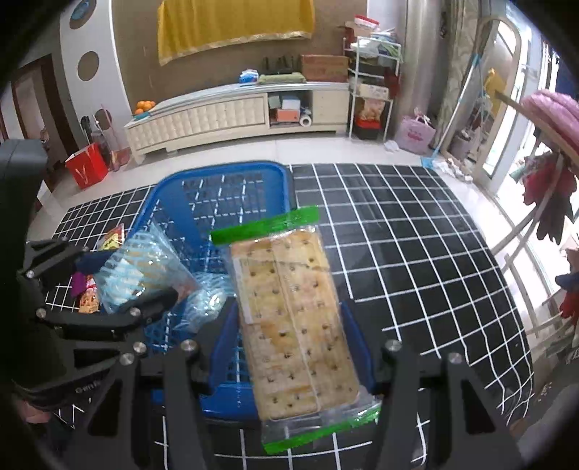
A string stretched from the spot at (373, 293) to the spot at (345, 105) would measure 155.2 cm.
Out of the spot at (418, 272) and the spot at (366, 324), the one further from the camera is the spot at (418, 272).
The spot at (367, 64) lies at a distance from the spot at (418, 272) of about 150.6 cm.
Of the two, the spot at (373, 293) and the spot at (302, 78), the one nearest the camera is the spot at (373, 293).
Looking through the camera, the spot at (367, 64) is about 105.4 cm away.
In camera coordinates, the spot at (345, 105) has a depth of 135.4 cm.
